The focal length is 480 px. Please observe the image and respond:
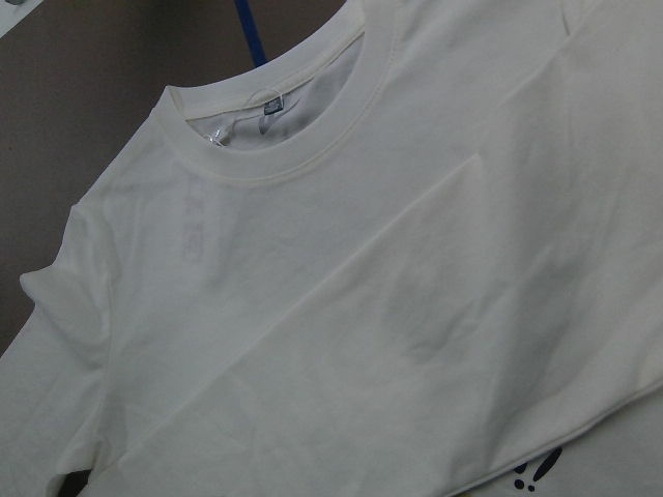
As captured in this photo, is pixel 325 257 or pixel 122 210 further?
pixel 122 210

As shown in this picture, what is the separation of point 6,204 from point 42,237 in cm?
6.4

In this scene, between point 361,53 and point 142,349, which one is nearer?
point 361,53

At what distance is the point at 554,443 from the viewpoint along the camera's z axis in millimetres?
245

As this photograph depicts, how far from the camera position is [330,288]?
0.306m

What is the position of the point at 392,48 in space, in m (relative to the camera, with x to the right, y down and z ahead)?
(0.037, -0.126, 0.303)

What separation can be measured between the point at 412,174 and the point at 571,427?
0.528 ft

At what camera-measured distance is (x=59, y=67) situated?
432mm

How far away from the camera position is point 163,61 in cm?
38.0

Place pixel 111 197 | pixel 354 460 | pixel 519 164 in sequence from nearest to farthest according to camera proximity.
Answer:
pixel 519 164
pixel 354 460
pixel 111 197

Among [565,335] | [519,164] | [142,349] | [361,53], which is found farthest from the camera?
[142,349]

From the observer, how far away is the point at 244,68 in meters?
0.347

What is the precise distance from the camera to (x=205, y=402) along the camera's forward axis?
1.109 feet

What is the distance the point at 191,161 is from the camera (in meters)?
0.360

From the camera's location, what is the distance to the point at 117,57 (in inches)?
15.81

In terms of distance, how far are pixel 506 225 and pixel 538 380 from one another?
83 mm

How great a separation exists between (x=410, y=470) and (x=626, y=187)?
0.192m

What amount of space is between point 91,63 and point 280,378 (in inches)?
12.48

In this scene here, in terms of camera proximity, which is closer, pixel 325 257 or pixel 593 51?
pixel 593 51

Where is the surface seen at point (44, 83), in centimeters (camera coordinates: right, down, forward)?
(-26.6, -15.1, 44.0)

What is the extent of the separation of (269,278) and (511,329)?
156 millimetres

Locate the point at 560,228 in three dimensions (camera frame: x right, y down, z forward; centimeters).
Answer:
(11.9, -1.0, 25.0)

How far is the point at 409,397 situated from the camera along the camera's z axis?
0.911 feet
